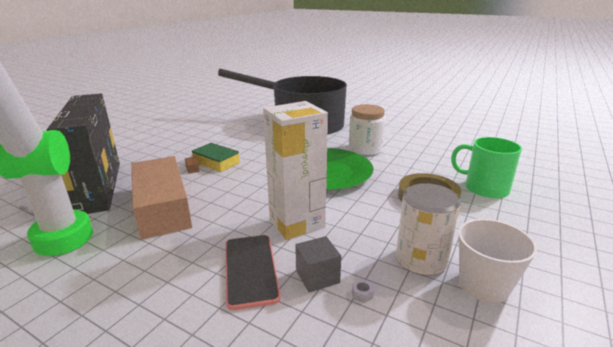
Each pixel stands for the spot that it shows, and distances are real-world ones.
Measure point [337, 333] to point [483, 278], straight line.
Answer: 7.5 inches.
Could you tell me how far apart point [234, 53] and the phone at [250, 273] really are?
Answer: 72.3 inches.
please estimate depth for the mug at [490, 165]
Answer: 27.2 inches.
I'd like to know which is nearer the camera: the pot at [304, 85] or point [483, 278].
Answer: Point [483, 278].
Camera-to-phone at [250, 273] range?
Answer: 20.6 inches.
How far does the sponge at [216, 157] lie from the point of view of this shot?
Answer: 32.2 inches.
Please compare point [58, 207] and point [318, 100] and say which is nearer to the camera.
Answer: Point [58, 207].
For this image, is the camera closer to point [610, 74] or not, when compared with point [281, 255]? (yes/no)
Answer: No.
